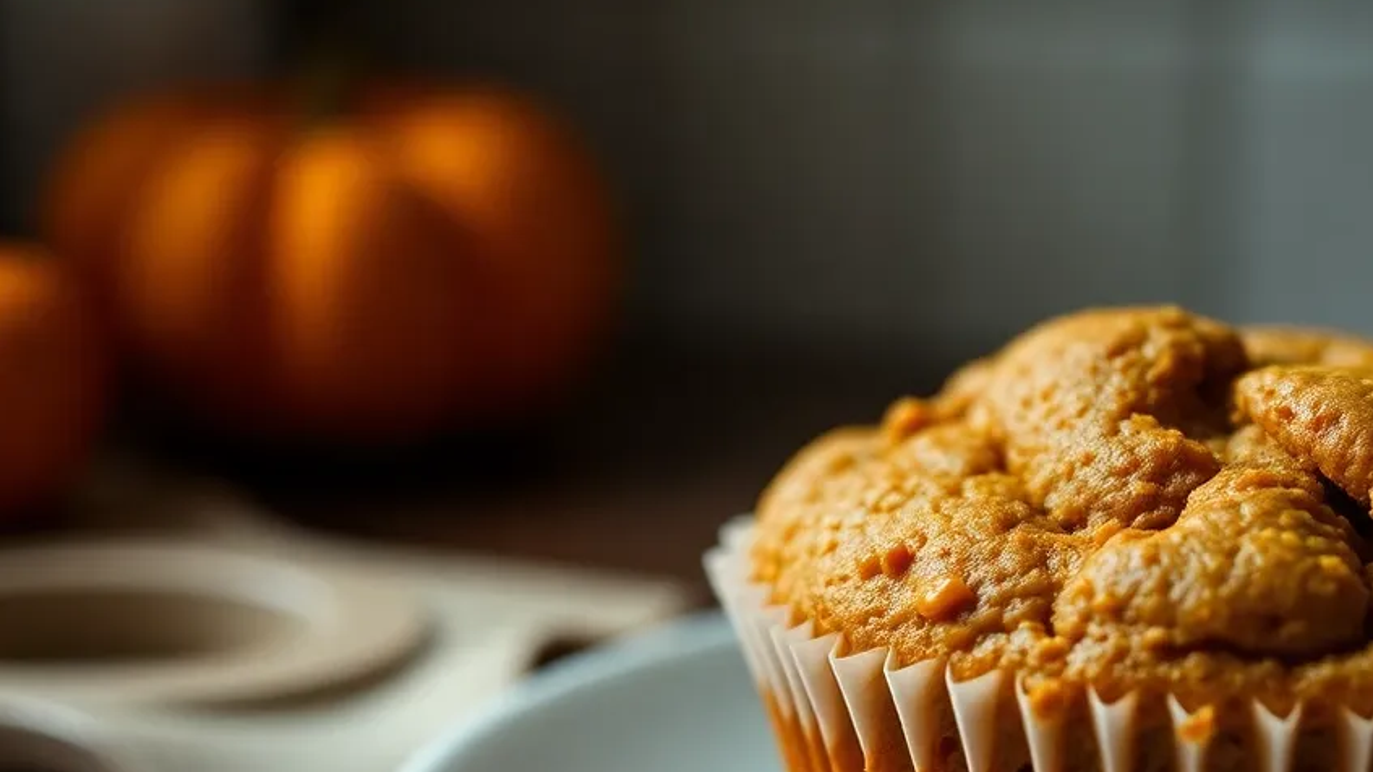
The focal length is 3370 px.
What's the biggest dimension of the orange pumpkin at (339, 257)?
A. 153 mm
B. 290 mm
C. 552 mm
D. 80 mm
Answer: D.
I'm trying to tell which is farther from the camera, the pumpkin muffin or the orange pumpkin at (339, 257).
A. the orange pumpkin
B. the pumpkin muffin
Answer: A.
